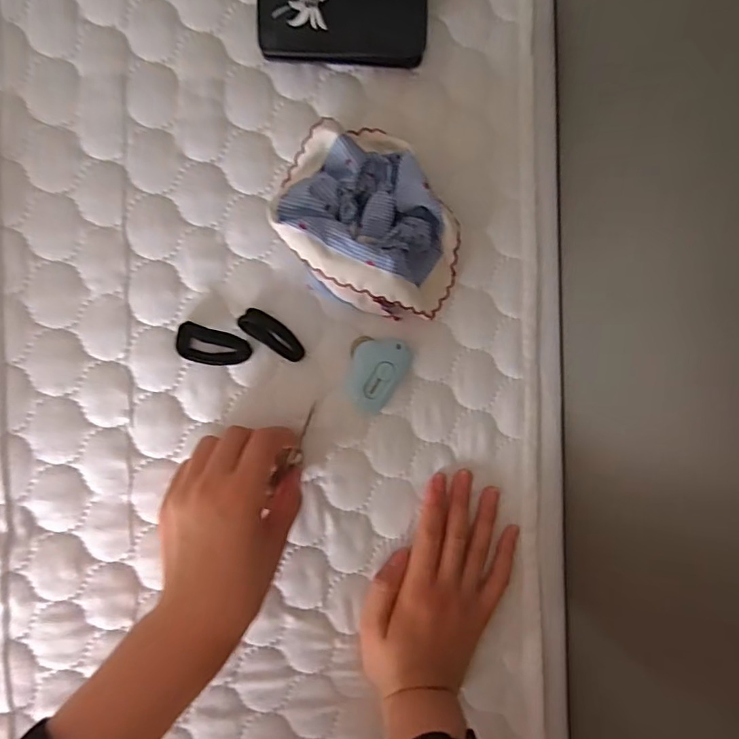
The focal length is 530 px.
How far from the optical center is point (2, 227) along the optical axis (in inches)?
13.35

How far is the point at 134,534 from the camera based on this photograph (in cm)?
35.1

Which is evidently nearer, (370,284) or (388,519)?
(370,284)

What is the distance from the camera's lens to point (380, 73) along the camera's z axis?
37.7 cm

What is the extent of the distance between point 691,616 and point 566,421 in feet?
0.480

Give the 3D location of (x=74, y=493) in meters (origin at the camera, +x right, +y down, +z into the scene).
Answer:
(-0.191, 0.080, 0.347)

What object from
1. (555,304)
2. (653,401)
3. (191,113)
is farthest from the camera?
(555,304)

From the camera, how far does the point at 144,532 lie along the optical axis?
35.5 cm

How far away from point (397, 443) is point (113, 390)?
0.635ft

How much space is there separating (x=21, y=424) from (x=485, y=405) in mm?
309

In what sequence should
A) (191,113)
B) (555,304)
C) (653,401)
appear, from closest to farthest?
(653,401), (191,113), (555,304)

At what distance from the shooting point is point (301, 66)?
368 millimetres

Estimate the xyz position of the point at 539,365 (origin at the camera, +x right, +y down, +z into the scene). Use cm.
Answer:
(12.5, -0.3, 39.4)

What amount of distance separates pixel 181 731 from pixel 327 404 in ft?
0.764

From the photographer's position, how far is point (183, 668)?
274 millimetres

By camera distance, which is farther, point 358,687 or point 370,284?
point 358,687

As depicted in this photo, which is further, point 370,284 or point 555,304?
point 555,304

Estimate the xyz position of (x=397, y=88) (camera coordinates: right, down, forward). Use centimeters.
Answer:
(2.0, -19.8, 37.8)

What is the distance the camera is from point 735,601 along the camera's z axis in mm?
260

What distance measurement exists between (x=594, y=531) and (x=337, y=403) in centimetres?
19.7

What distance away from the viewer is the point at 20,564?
339mm

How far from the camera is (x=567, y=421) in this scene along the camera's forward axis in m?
0.395

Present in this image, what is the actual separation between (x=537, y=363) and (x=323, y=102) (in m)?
0.239
